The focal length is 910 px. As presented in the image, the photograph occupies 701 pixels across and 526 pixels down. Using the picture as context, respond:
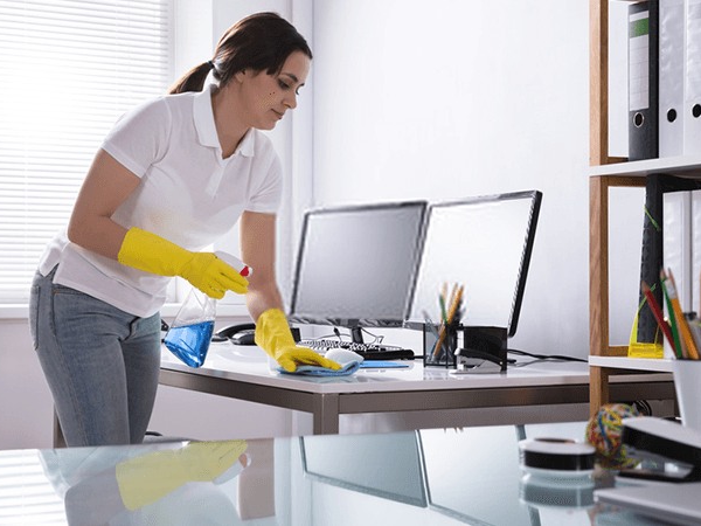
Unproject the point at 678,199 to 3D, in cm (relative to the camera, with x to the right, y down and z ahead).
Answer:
(56, -11, 156)

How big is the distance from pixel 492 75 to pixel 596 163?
0.96 meters

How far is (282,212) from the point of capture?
11.9 ft

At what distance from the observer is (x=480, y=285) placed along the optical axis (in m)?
2.15

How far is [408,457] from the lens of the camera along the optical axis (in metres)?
0.96

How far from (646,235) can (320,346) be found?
3.13 ft

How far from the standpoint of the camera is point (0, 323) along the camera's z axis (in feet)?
10.8

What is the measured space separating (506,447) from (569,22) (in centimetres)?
152

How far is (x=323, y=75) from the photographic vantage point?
3544 millimetres

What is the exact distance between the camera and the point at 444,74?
276cm

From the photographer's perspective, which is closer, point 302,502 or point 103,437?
point 302,502

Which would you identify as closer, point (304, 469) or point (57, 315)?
point (304, 469)

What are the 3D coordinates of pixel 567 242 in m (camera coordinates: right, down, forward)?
(0.54, -0.05, 2.24)

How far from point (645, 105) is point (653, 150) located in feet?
0.26

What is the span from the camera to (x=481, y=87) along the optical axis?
258cm

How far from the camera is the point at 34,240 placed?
355 centimetres

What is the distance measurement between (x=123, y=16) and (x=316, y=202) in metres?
1.09

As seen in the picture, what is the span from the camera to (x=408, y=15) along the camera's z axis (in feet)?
9.73

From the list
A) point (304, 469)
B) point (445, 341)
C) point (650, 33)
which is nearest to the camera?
point (304, 469)

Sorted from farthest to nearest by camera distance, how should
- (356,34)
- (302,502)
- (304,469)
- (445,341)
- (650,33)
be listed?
(356,34) → (445,341) → (650,33) → (304,469) → (302,502)

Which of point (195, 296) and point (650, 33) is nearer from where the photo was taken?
point (650, 33)

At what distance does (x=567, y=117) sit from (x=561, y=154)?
0.30ft

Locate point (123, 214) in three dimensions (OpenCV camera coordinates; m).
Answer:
(-0.46, -0.10, 1.87)
